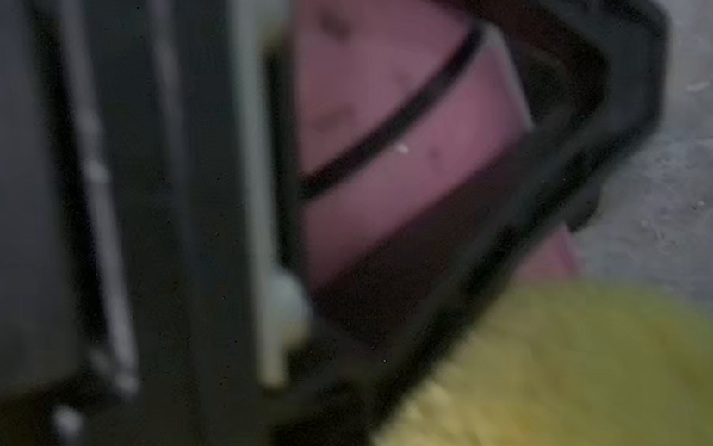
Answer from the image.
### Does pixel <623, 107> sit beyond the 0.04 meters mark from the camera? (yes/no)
yes

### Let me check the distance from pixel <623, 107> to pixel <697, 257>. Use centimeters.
The distance is about 28.1 centimeters.

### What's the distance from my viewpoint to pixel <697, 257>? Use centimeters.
Depth: 33.5 centimeters.

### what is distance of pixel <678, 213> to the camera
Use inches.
Roughly 13.9 inches from the viewpoint.

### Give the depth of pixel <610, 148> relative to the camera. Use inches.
That's 3.5 inches.

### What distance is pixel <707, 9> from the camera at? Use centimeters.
Roughly 43.2 centimeters from the viewpoint.

